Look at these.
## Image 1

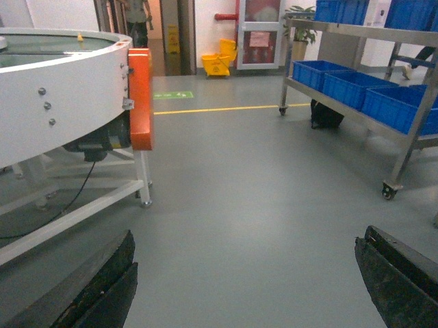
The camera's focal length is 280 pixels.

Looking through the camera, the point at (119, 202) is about 1.6 m away.
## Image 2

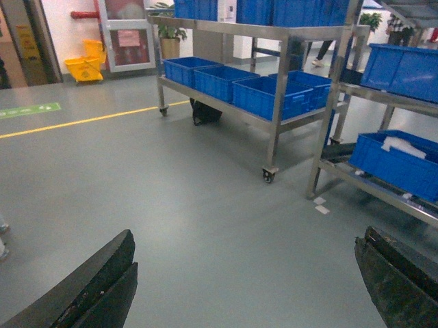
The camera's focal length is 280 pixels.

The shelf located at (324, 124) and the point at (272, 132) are 0.3 m apart.
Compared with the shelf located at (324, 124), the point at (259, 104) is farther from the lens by 0.3 m.
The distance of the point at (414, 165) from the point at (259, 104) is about 0.9 m.
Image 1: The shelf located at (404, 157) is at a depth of 1.5 m.
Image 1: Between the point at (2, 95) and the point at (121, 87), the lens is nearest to the point at (2, 95).
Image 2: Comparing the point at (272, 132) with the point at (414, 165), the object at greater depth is the point at (272, 132).
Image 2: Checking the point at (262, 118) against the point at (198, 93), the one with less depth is the point at (262, 118).
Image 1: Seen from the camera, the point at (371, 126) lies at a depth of 1.7 m.
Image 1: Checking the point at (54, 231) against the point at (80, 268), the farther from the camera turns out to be the point at (54, 231).
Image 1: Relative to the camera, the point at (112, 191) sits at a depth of 1.4 m.
